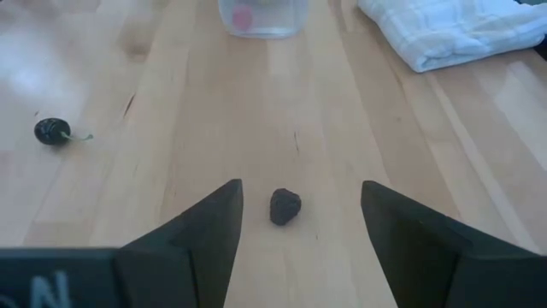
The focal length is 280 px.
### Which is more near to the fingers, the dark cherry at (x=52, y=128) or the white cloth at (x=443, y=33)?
the dark cherry

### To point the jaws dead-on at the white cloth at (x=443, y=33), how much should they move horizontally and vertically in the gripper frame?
right by 17.2 cm, up by 7.2 cm

